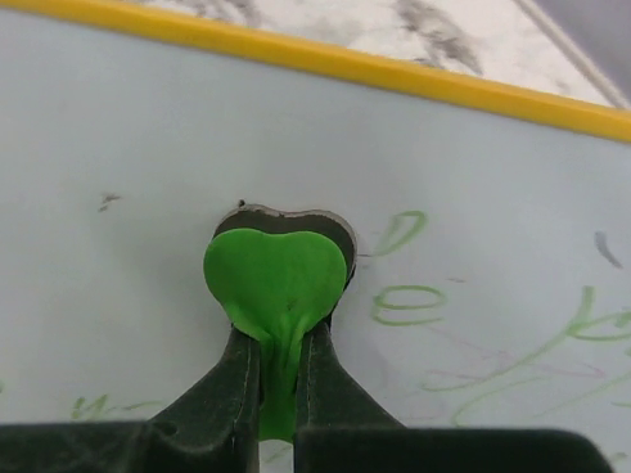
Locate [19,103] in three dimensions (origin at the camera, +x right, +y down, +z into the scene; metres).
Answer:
(-0.086, -0.039, 0.146)

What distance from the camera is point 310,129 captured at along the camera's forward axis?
142 millimetres

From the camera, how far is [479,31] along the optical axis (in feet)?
1.37

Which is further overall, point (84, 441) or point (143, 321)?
point (143, 321)

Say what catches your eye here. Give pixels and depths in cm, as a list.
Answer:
- eraser [276, 284]: 12.1 cm

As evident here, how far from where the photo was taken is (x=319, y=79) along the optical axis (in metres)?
0.14

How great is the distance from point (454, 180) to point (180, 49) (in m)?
0.09

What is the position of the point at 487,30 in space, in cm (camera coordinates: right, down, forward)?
(13.9, -16.7, 41.8)

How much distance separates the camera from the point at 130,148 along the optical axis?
0.480ft

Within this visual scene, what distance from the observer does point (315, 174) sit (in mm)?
144

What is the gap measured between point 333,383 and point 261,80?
0.286 feet

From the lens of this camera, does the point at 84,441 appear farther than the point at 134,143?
No

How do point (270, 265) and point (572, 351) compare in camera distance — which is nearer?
point (270, 265)

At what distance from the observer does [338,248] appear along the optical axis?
0.399ft

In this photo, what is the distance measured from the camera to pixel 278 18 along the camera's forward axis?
40.7cm

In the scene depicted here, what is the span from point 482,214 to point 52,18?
5.22 inches

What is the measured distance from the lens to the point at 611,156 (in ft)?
0.48

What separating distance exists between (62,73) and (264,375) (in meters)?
0.11
